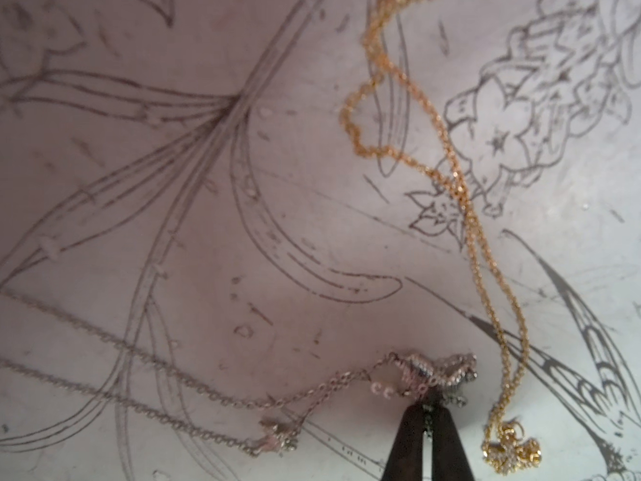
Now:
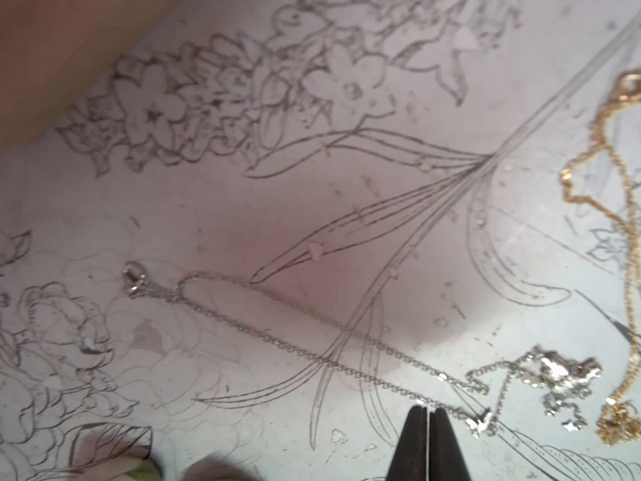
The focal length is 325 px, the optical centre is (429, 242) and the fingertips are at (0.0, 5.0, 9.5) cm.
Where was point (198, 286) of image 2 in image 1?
out of view
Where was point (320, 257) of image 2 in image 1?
[58, 254]
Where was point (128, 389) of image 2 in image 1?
out of view
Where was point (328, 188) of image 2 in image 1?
[35, 160]
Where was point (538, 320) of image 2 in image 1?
[369, 321]
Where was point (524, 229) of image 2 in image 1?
[314, 199]
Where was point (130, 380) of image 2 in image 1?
out of view
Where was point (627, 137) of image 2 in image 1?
[420, 54]
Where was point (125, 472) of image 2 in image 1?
out of view
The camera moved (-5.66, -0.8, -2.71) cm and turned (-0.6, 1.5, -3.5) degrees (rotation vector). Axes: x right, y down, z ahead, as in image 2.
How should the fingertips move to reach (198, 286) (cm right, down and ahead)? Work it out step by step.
In image 1: out of view, so can't triangulate
Depth by eye ≈ 10.5 cm
Right of the camera = (x − centre x) × depth / focal length = (198 − 429) × 10.5 / 325 = -7.5 cm
Down from the camera = (y − centre y) × depth / focal length = (286 − 242) × 10.5 / 325 = 1.4 cm
From the fingertips = (right, down, depth) − fingertips = (-7.5, 1.4, 10.5) − (0.0, 5.0, 9.5) = (-7.5, -3.6, 1.0) cm
Between the fingers? no
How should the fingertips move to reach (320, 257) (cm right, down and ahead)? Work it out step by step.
In image 1: (58, 254)
Lens distortion: small
Without the rotation = (58, 254) rotated by (0.6, -1.5, 3.5) degrees = (38, 227)
Disparity in x = 38 − 320 = -282 px
Pixels from centre = 38 − 429 = -391 px
Depth = (focal length × move right − pixels from centre × move ahead) / disparity = (325 × (-5.66) − (-391) × (-2.71)) / (-282) = (-1839.5 − 1059.61) / (-282) = -2899.11 / (-282) = 10.3 cm
Right of the camera = (x − centre x) × depth / focal length = (320 − 429) × 10.3 / 325 = -3.5 cm
Down from the camera = (y − centre y) × depth / focal length = (257 − 242) × 10.3 / 325 = 0.5 cm
From the fingertips = (right, down, depth) − fingertips = (-3.5, 0.5, 10.3) − (0.0, 5.0, 9.5) = (-3.5, -4.5, 0.8) cm
Between the fingers? no
